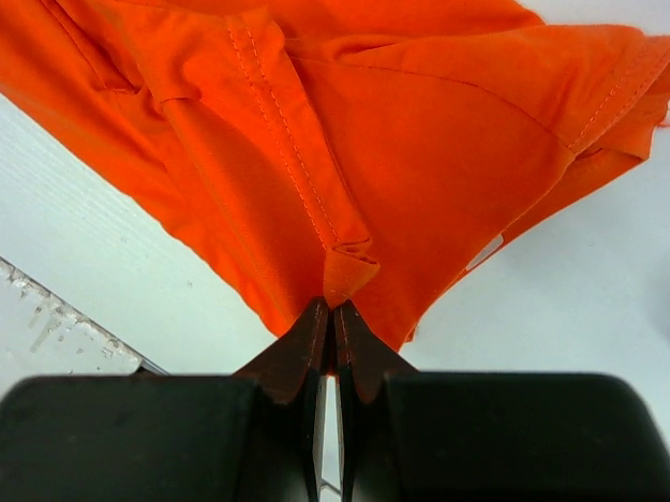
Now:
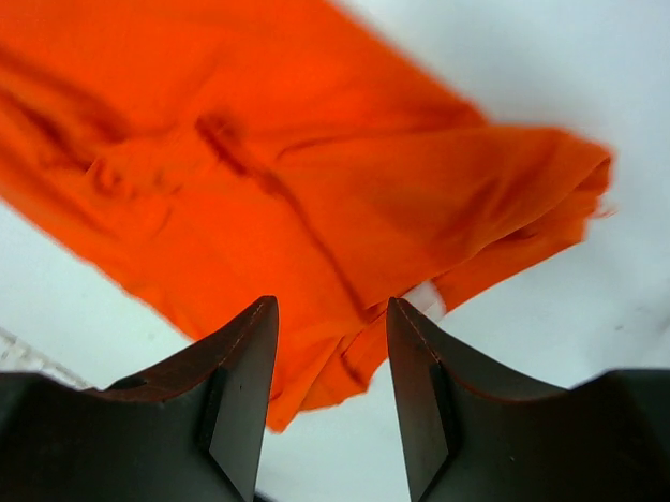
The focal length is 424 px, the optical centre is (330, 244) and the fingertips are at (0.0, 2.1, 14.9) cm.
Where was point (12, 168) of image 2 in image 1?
[64, 94]
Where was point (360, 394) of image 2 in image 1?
[408, 342]
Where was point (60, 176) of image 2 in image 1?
[112, 99]
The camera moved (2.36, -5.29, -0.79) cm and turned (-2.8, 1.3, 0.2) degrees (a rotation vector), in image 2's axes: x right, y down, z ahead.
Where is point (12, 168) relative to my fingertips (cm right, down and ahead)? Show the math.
Match in image 1: (64, 94)
Lens distortion: small
With the camera's turn undone = (64, 94) rotated by (2.8, -1.3, -0.2) degrees = (45, 69)
Disparity in y = 69 - 168 = -99 px
Pixels from centre = 69 - 244 = -175 px
Depth = (focal length * move down - pixels from centre * move ahead) / disparity = (424 * (-5.29) - (-175) * (-0.79)) / (-99) = (-2242.96 - 138.25) / (-99) = -2381.21 / (-99) = 24.1 cm
Right of the camera ≈ -18.4 cm
Down from the camera ≈ -4.4 cm
From the fingertips = (right, down, depth) - fingertips = (-18.4, -4.4, 24.1) - (0.0, 2.1, 14.9) = (-18.4, -6.5, 9.2) cm
Is that point where the fingertips would close? no
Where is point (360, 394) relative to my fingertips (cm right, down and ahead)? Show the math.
Match in image 1: (408, 342)
Lens distortion: small
With the camera's turn undone = (408, 342) rotated by (2.8, -1.3, -0.2) degrees = (398, 320)
Disparity in y = 320 - 394 = -74 px
Pixels from centre = 320 - 244 = 76 px
Depth = (focal length * move down - pixels from centre * move ahead) / disparity = (424 * (-5.29) - 76 * (-0.79)) / (-74) = (-2242.96 - (-60.04)) / (-74) = -2182.92 / (-74) = 29.5 cm
Right of the camera = (x - centre x) * depth / focal length = (360 - 330) * 29.5 / 424 = 2.1 cm
Down from the camera = (y - centre y) * depth / focal length = (394 - 244) * 29.5 / 424 = 10.4 cm
From the fingertips = (right, down, depth) - fingertips = (2.1, 10.4, 29.5) - (0.0, 2.1, 14.9) = (2.1, 8.3, 14.6) cm
Is that point where the fingertips would close? no
